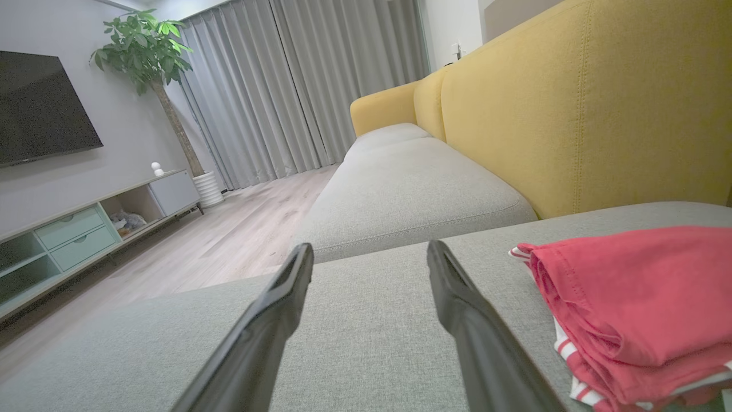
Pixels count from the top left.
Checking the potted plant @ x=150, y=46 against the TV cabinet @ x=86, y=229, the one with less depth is the TV cabinet.
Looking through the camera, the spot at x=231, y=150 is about 3.6 meters away.
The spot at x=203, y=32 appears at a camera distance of 3.1 meters.
